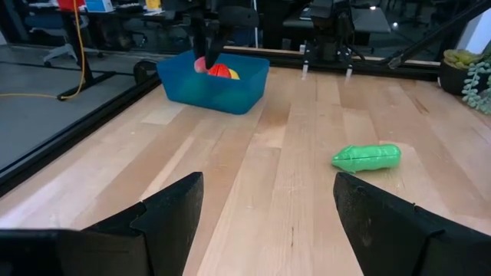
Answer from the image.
| fingertip distance (the cucumber) | 9 inches. |
